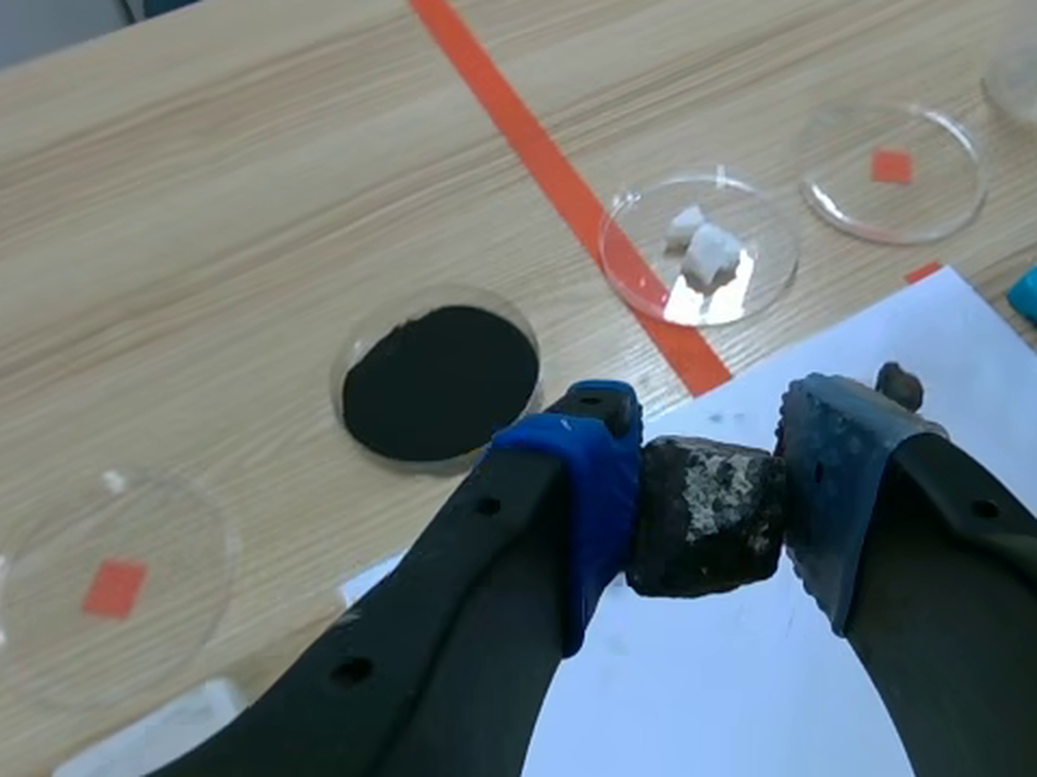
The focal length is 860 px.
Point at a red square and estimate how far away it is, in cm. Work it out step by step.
Location: (117, 585)
Edges: (103, 615), (126, 562)
Apparent size = sqrt((126 - 103)^2 + (615 - 562)^2) = 58 px
Actual size: about 2.1 cm
Distance = focal length * actual size / apparent size = 860 * 2.1 / 58 = 31.1 cm
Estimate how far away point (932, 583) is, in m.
0.103
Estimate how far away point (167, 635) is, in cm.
31.5
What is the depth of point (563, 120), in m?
0.446
